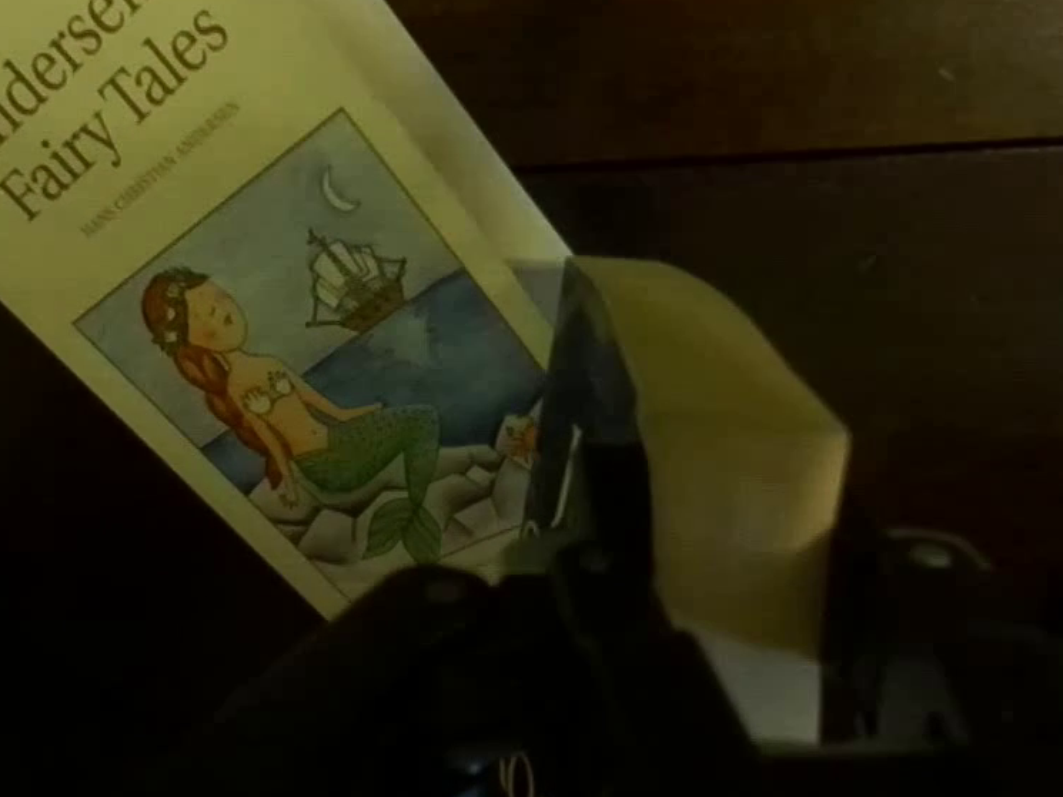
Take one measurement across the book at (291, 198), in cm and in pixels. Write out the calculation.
True size ≈ 12.8 cm
Edge pixels: (98, 395), (426, 62)
Apparent size = √((426 − 98)² + (395 − 62)²) = 467 px
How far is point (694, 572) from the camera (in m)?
0.147
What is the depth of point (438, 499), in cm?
29.3
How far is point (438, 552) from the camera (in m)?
0.301
